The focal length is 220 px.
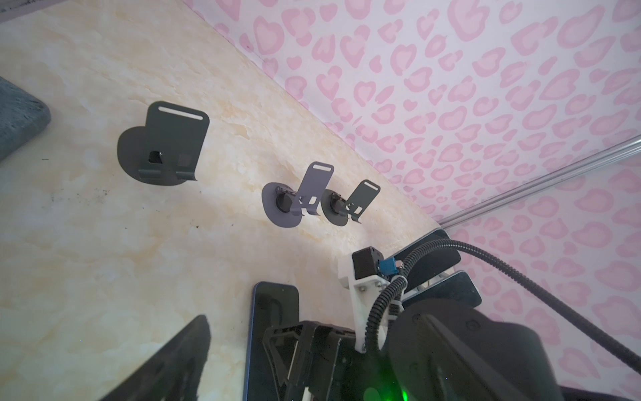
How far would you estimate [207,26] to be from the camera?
0.480 meters

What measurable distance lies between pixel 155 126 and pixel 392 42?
52.6 cm

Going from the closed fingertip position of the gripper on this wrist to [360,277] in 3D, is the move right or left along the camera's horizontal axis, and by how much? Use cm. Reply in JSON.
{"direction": "right", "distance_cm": 4.9}

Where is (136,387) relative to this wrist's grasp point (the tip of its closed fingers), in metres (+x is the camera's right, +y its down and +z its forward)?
(-0.047, -0.004, -0.034)

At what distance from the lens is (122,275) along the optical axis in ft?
0.723

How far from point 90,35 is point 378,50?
0.525 meters

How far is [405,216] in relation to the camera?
2.398 ft

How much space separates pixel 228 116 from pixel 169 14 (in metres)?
0.217

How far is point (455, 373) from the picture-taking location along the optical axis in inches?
2.78

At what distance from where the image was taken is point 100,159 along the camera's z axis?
25.0 cm

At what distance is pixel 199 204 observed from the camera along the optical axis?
303mm

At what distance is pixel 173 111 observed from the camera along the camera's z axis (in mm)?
225

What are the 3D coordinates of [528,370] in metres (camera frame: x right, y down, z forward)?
(0.095, 0.070, 0.098)

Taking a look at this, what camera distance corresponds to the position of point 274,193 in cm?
39.7

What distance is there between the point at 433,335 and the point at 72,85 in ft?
1.348

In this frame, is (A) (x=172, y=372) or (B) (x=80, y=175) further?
(B) (x=80, y=175)

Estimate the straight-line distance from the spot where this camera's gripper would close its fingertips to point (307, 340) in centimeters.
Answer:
11.2

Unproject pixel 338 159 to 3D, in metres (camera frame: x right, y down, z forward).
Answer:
(0.071, -0.101, 0.603)

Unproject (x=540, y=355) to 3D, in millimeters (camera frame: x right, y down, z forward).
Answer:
(106, 67, 103)

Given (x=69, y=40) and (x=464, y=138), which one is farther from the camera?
(x=464, y=138)

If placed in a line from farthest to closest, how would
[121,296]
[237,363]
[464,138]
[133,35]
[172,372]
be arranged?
[464,138], [133,35], [237,363], [121,296], [172,372]

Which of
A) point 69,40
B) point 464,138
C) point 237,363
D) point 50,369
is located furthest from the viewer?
point 464,138

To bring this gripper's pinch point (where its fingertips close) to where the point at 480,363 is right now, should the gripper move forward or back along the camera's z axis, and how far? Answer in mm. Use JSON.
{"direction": "back", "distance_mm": 28}

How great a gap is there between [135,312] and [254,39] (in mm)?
557

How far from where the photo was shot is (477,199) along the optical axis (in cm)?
85.2

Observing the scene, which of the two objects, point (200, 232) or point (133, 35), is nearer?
point (200, 232)

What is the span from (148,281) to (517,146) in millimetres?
940
